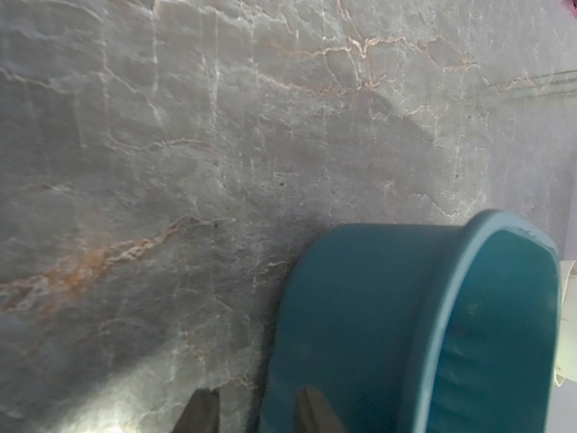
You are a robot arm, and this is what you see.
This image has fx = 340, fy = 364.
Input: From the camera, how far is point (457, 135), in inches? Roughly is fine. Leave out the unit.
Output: 10
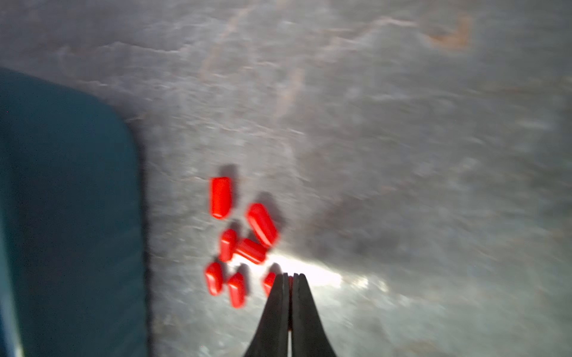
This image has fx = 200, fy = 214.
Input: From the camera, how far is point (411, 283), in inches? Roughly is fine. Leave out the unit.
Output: 4
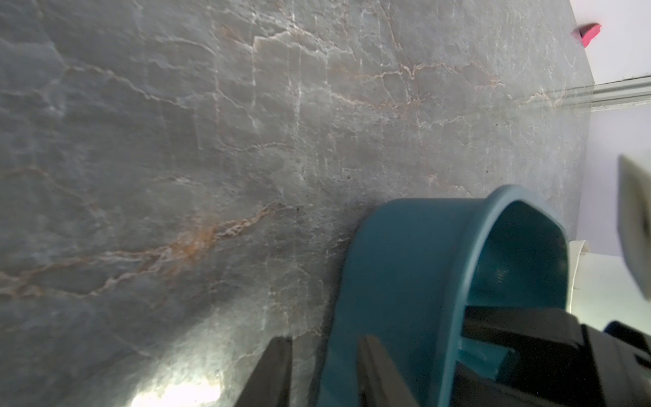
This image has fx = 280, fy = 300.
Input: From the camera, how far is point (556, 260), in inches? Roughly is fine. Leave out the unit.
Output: 7
